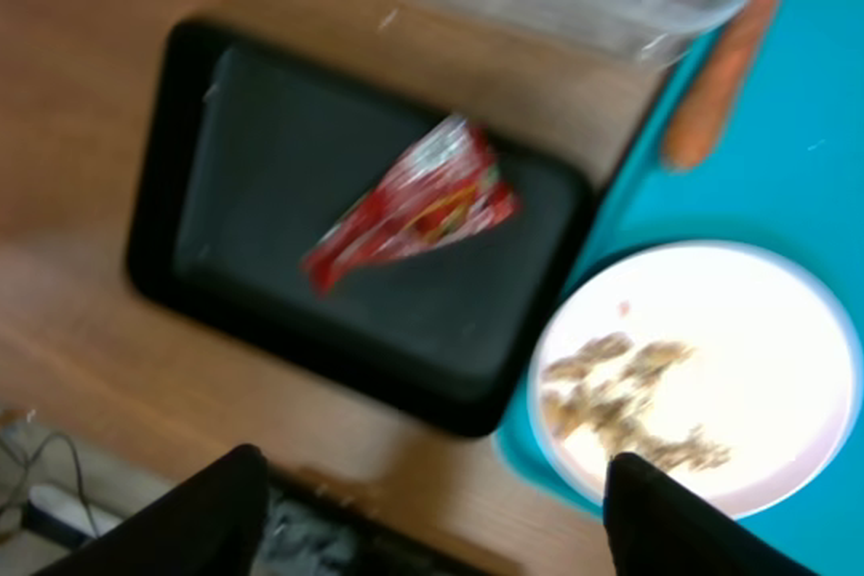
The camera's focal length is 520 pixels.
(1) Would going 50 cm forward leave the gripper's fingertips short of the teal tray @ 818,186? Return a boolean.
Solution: false
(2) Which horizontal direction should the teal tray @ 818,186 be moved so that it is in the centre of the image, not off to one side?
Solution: left
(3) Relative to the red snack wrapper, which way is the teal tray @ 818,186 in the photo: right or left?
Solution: right
